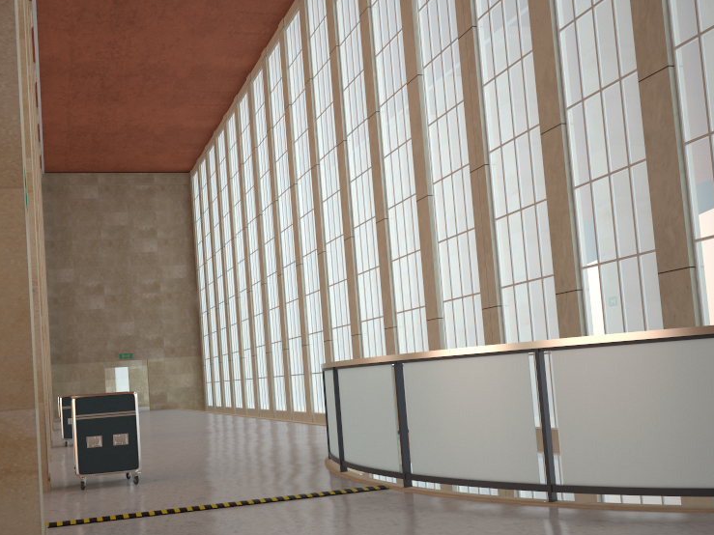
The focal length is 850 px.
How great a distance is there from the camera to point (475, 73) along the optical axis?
71.4 ft

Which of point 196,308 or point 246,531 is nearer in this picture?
point 246,531

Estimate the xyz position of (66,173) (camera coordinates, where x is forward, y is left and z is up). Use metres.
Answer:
(60.10, 20.66, 6.70)

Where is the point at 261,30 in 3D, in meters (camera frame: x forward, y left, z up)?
(39.21, 4.35, 10.71)

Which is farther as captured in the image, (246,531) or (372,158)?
(372,158)

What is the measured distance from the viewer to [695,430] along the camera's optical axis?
846 cm

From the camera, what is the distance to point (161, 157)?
58.7 metres

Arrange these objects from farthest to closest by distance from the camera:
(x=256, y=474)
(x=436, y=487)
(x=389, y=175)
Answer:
1. (x=389, y=175)
2. (x=436, y=487)
3. (x=256, y=474)

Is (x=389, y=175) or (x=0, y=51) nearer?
(x=0, y=51)

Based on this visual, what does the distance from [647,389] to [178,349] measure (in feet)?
181

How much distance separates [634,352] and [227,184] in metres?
44.1

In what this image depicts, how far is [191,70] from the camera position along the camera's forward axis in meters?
43.3

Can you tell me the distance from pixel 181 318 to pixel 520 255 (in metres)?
44.8

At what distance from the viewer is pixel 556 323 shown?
18924 millimetres

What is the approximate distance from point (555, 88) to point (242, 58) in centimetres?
2650

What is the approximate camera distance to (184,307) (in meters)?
61.9

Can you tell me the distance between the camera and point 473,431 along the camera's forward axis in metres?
10.1

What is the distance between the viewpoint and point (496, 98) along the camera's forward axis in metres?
21.2

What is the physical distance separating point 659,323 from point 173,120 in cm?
3984

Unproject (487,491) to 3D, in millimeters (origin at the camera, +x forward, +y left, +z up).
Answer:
(21992, -3361, -5770)

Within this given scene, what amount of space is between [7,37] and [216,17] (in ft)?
101

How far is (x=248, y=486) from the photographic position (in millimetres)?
12521

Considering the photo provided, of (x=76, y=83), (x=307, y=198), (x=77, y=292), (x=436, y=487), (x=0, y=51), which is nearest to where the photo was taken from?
(x=0, y=51)
